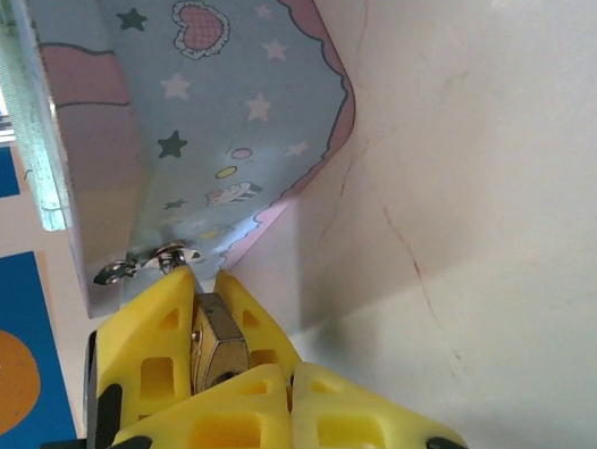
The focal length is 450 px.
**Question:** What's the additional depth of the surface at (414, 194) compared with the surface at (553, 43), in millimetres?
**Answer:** 35 mm

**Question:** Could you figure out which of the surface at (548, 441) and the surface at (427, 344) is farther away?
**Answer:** The surface at (427, 344)

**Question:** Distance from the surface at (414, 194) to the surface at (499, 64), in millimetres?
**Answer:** 36 mm

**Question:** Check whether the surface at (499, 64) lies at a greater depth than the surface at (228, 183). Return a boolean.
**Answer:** False

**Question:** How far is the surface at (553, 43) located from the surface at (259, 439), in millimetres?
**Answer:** 79 mm

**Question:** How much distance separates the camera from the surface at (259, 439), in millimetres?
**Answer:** 68 mm

